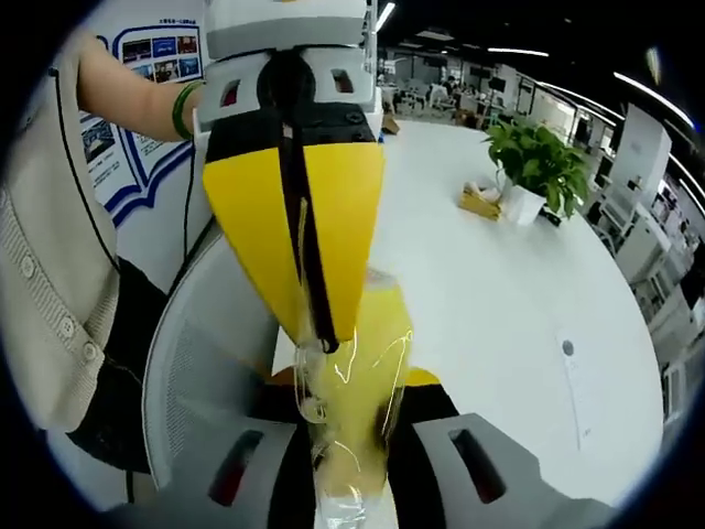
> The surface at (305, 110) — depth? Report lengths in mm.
70
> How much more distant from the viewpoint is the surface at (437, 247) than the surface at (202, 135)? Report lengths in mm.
478
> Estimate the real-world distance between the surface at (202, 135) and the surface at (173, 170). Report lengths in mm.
1873
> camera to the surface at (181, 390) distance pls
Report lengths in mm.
216
